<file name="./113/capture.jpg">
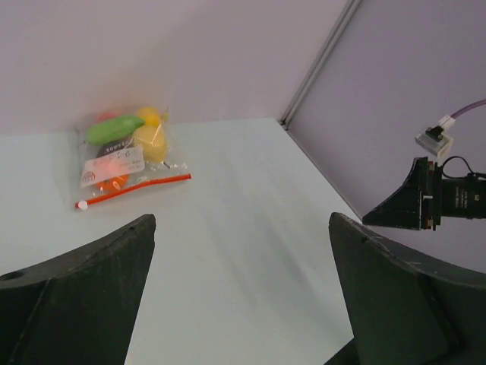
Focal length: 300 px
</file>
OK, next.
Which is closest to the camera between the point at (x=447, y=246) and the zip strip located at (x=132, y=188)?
The zip strip located at (x=132, y=188).
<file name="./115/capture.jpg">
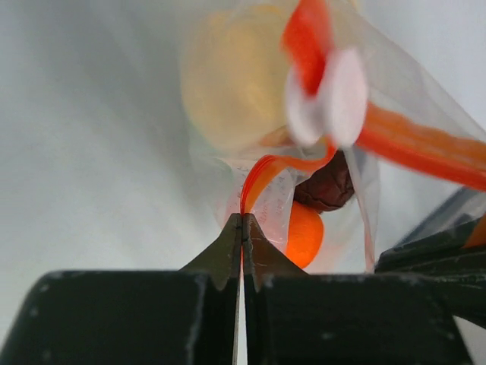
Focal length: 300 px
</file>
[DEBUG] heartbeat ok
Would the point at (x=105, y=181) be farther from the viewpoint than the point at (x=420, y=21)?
No.
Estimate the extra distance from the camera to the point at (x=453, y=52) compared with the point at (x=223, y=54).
0.128 m.
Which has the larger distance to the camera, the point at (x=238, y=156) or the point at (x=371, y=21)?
The point at (x=371, y=21).
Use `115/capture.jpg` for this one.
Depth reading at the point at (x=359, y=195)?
0.387 m.
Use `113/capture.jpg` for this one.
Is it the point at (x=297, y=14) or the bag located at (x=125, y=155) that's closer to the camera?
The bag located at (x=125, y=155).
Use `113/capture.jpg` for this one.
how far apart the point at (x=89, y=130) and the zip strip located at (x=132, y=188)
0.176 m.
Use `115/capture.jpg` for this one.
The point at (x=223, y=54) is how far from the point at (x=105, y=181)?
0.152 m.
